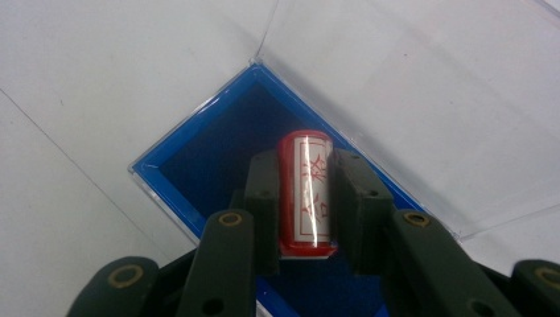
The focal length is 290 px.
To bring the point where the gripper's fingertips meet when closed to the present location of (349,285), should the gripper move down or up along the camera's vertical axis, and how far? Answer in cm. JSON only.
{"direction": "down", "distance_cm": 5.1}

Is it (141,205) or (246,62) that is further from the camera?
(246,62)

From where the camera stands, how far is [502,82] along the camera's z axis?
18.2 centimetres

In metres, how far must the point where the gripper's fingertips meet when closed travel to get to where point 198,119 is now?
0.061

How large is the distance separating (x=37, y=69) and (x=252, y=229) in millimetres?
170

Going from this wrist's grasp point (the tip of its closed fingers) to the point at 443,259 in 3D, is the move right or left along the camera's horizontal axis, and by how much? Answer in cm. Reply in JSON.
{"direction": "right", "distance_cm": 2.4}

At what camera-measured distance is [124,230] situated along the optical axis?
0.459ft

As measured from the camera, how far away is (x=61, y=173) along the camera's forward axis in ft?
0.474

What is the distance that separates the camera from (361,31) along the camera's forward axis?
7.20 inches

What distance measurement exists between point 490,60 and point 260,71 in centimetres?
15.3

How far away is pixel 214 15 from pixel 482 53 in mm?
175

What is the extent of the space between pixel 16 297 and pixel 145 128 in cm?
9.5

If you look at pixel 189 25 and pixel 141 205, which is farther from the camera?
pixel 189 25

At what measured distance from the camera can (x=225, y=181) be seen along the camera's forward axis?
13.5cm

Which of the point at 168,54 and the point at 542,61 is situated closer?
the point at 168,54

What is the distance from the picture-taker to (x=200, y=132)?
140mm

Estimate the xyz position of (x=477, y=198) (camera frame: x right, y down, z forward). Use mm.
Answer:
(112, 23, 161)

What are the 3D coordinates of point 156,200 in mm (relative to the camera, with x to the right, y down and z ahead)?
(-56, 19, 131)

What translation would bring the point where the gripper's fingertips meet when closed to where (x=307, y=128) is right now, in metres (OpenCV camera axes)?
(0.005, -0.021, 0.034)

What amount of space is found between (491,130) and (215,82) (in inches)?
6.60

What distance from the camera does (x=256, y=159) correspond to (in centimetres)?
10.3

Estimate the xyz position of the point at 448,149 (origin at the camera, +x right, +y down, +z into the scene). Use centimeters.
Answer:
(9.9, -0.5, 16.7)

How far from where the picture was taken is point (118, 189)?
145 millimetres

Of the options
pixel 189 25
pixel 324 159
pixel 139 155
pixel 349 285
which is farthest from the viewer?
pixel 189 25

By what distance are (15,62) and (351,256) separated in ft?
0.661

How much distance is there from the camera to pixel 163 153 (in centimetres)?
13.5

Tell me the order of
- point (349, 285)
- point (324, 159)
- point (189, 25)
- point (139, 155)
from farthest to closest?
1. point (189, 25)
2. point (139, 155)
3. point (349, 285)
4. point (324, 159)
